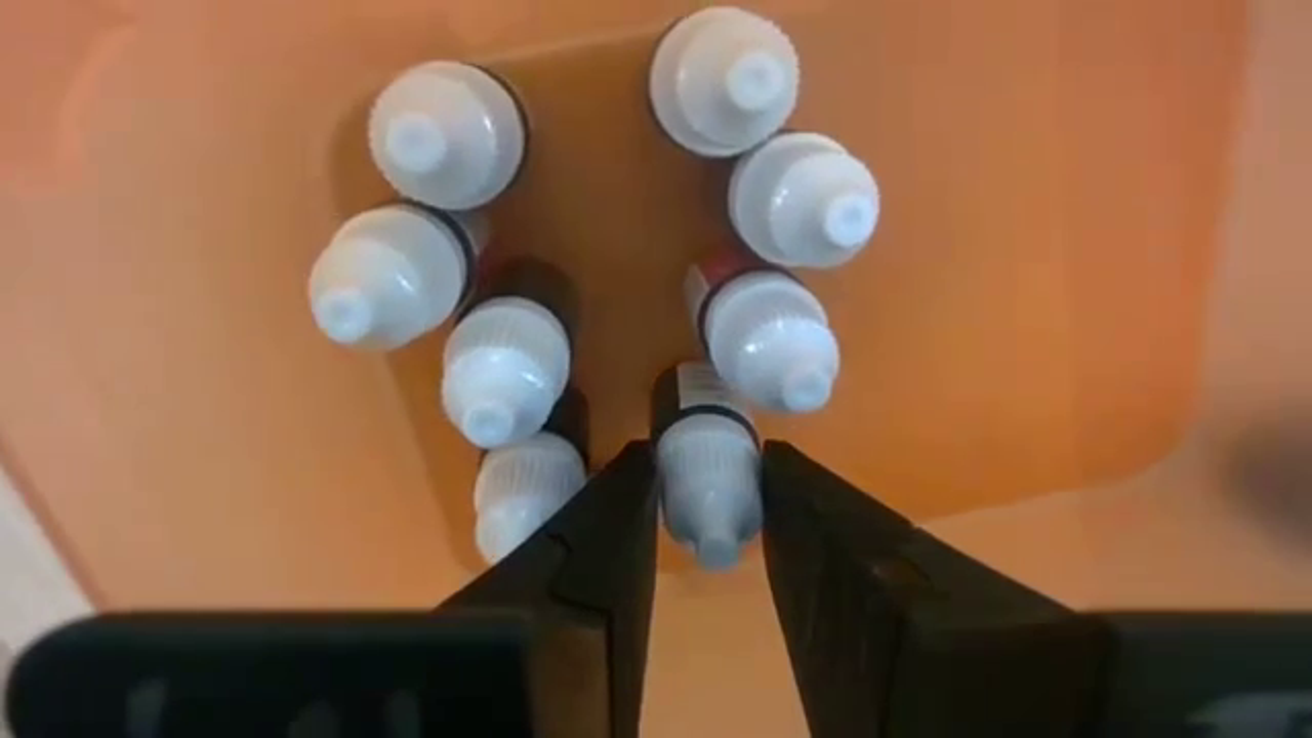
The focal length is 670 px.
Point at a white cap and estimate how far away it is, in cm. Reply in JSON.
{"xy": [726, 72], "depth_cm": 7.7}
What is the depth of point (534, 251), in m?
0.119
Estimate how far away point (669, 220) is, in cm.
11.9
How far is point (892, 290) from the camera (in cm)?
12.8
